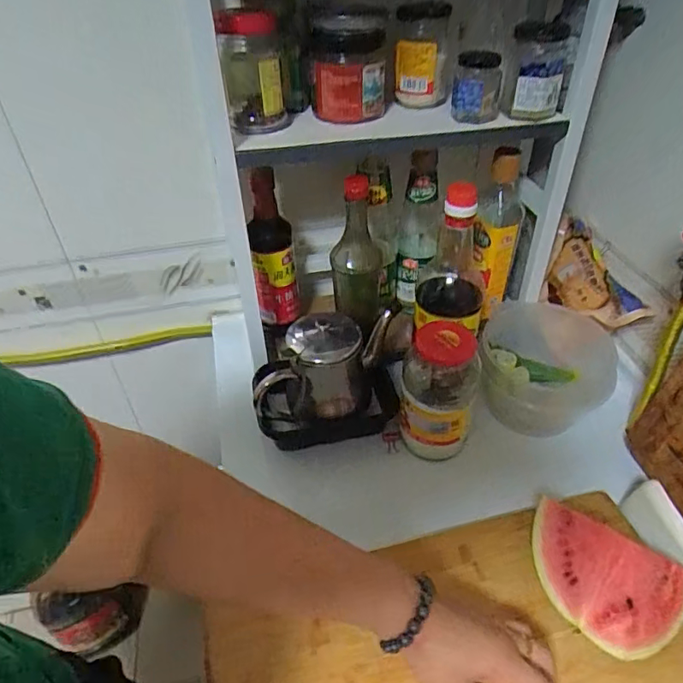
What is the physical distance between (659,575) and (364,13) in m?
0.56

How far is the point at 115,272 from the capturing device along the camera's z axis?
75.1 centimetres

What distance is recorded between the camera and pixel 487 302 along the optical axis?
70.4cm

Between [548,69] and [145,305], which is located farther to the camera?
[145,305]

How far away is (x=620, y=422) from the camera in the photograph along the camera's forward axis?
0.68 meters

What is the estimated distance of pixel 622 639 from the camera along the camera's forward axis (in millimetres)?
429

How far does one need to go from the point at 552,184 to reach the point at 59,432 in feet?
1.91

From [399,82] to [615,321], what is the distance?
0.37 metres

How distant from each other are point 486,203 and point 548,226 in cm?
8.2

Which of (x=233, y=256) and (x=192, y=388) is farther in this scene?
(x=192, y=388)

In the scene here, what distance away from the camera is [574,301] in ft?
2.25

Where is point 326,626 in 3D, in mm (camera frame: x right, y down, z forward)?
(-14, 265, 492)

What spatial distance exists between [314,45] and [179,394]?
59.3 cm

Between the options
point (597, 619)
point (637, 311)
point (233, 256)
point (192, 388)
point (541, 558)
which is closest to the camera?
point (597, 619)

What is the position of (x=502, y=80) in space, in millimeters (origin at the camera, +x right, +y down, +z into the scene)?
(163, -263, 534)

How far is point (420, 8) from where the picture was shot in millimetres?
523

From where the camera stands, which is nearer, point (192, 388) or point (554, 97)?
point (554, 97)

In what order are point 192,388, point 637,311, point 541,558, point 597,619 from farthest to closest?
point 192,388 > point 637,311 > point 541,558 > point 597,619

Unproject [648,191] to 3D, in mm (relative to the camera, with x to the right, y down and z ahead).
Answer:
(401, -196, 691)

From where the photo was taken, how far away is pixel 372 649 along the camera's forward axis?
1.550 feet

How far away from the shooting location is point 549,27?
514mm

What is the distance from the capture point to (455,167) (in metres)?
0.66

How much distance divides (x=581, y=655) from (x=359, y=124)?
1.809 ft
